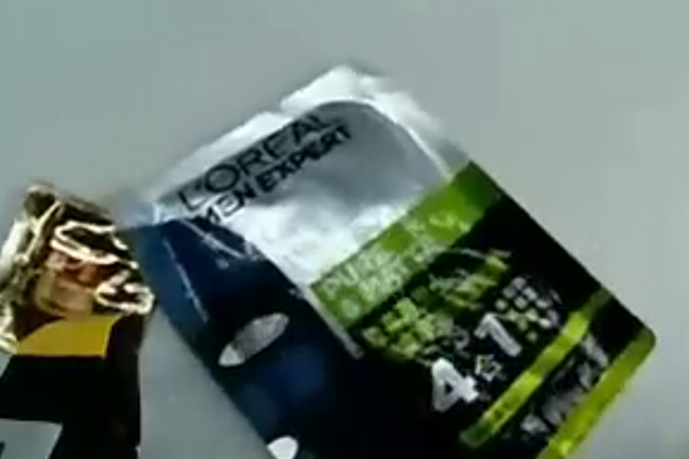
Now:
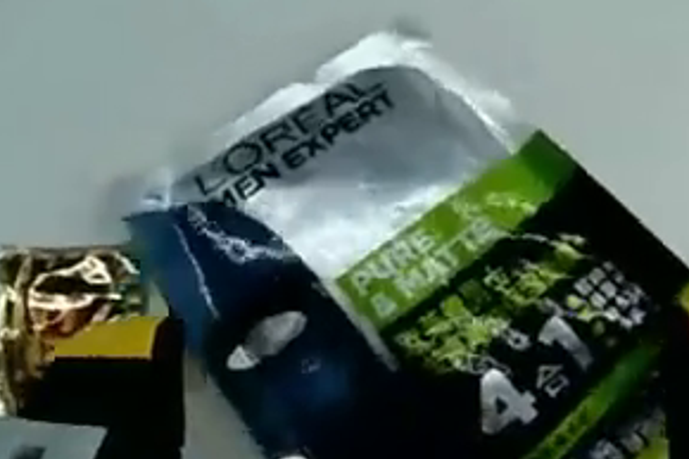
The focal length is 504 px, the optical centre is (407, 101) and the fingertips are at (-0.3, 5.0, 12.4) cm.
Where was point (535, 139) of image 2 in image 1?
[468, 168]
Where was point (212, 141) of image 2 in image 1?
[193, 162]
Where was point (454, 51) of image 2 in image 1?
[413, 85]
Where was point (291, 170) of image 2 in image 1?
[265, 191]
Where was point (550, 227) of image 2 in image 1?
[481, 243]
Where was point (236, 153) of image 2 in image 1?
[216, 174]
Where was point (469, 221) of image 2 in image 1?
[416, 238]
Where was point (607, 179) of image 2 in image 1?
[532, 208]
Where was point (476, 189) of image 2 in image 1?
[421, 210]
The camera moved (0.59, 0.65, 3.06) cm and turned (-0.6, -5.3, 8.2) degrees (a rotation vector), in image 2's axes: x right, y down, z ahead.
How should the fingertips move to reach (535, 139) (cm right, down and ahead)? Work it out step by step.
Same point in image 1: (468, 168)
Lens distortion: small
Without the rotation = (468, 168) rotated by (0.6, 5.3, -8.2) degrees = (524, 151)
Shift in y = 151 - 139 = 12 px
Pixels from centre = 151 - 101 = 50 px
Depth = (focal length · move down - pixels from centre · move ahead) / shift = (504 · 0.65 - 50 · 3.06) / 12 = (327.6 - 153) / 12 = 174.6 / 12 = 14.5 cm
Right of the camera = (x - centre x) · depth / focal length = (535 - 407) · 14.5 / 504 = 3.7 cm
Down from the camera = (y - centre y) · depth / focal length = (139 - 101) · 14.5 / 504 = 1.1 cm
From the fingertips = (right, down, depth) - fingertips = (3.7, 1.1, 14.5) - (-0.3, 5.0, 12.4) = (4.0, -3.9, 2.1) cm
If I closed now, would that point be between the fingertips? no
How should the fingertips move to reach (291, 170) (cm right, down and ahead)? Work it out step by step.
Same point in image 1: (265, 191)
Lens distortion: small
Without the rotation = (265, 191) rotated by (0.6, 5.3, -8.2) degrees = (328, 199)
Shift in x = 328 - 291 = 37 px
Pixels from centre = 328 - 407 = -79 px
Depth = (focal length · move right - pixels from centre · move ahead) / shift = (504 · 0.59 - (-79) · 3.06) / 37 = (297.36 - (-241.74)) / 37 = 539.1 / 37 = 14.6 cm
Right of the camera = (x - centre x) · depth / focal length = (291 - 407) · 14.6 / 504 = -3.4 cm
Down from the camera = (y - centre y) · depth / focal length = (170 - 101) · 14.6 / 504 = 2.0 cm
From the fingertips = (right, down, depth) - fingertips = (-3.4, 2.0, 14.6) - (-0.3, 5.0, 12.4) = (-3.1, -3.0, 2.2) cm
If I closed now, would that point be between the fingertips? no
